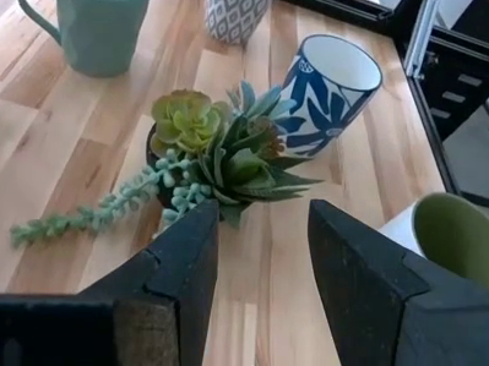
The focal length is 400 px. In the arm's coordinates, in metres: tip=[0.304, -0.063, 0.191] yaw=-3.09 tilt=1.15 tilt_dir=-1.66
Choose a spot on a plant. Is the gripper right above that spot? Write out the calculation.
Plant: pixel (205, 158)
Going straight down, the gripper lands: below the picture
Offset right in the picture ≈ 0.002 m
Offset up in the picture ≈ 0.123 m
Picture right, in the arm's axes = (cos(yaw), sin(yaw)) = (cos(-3.09), sin(-3.09)) = (-0.999, -0.052)
Picture up, in the arm's axes = (-sin(yaw), cos(yaw)) = (0.052, -0.999)
Move = offset right * picture right + offset up * picture up = 0.002 * (-0.999, -0.052) + 0.123 * (0.052, -0.999) = (0.004, -0.123) m
Target = tip + move = (0.304, -0.063) + (0.004, -0.123) = (0.308, -0.186) m
Length of the move = sqrt(0.004^2 + (-0.123)^2) = 0.123 m
Lined up (within 0.02 m)? 0.123 >= 0.02, so no
